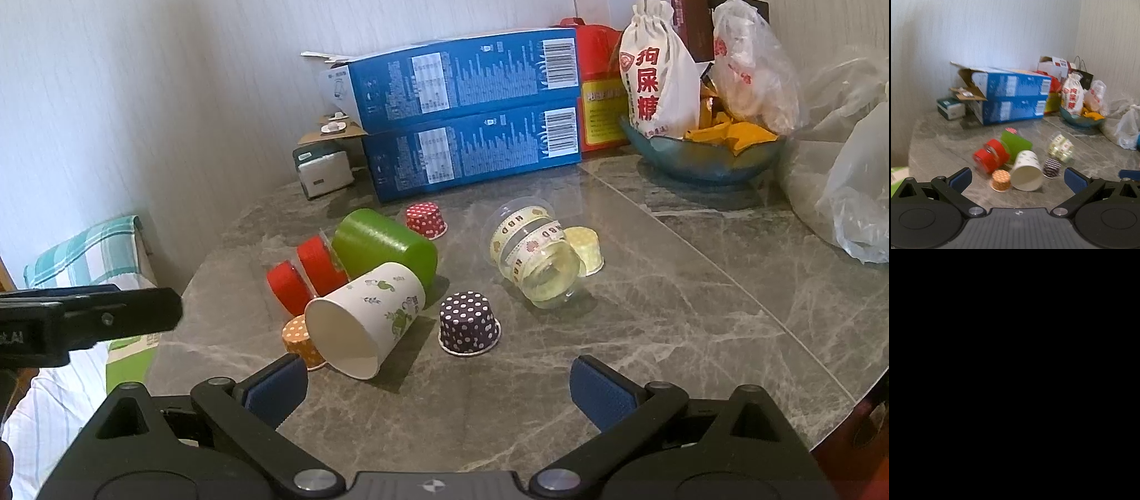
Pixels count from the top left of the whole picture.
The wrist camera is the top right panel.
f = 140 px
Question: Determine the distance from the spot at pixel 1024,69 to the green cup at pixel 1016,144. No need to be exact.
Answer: around 62 centimeters

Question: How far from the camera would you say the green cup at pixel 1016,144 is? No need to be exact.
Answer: around 36 centimeters

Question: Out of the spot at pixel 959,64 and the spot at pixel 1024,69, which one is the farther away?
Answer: the spot at pixel 1024,69

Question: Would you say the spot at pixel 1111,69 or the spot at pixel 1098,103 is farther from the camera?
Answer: the spot at pixel 1111,69

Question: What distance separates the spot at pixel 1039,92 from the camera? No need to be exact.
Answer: around 62 centimeters

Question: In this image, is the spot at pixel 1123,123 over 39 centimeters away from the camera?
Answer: yes

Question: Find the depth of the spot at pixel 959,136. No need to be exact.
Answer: around 46 centimeters

